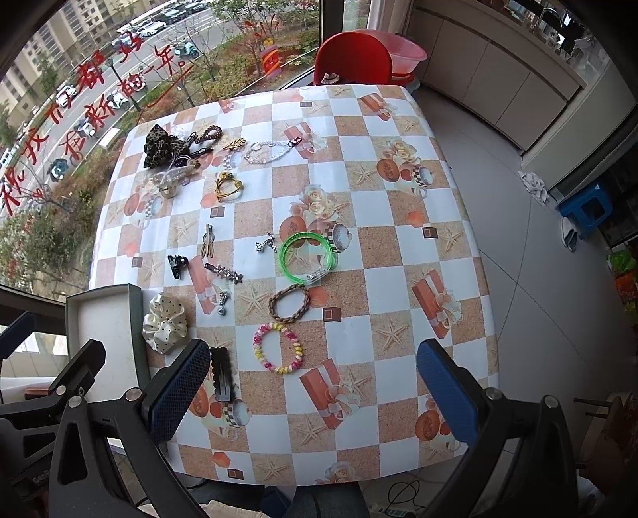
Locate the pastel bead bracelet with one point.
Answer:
(278, 348)

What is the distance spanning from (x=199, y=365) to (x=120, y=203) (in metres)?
0.504

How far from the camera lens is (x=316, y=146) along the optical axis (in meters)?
0.416

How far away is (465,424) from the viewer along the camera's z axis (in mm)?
59

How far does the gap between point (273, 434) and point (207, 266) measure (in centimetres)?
26.9

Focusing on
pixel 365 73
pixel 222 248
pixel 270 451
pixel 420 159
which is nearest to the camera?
pixel 270 451

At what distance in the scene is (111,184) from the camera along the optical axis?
408 millimetres

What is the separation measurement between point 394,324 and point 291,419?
202 millimetres

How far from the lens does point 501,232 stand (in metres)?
0.999

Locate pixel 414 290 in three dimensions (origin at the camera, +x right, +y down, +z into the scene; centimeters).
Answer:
(15.3, 2.7, 34.5)

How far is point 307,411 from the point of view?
30.5 centimetres

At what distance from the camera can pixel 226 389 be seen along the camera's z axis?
307mm

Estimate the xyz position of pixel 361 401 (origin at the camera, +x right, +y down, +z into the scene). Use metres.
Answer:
(0.069, 0.183, 0.307)

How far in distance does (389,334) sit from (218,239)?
0.299 m

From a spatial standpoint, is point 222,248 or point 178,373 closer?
point 178,373

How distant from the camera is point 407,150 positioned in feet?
1.342

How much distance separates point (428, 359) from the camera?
9.6 cm

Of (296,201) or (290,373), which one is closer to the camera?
(290,373)
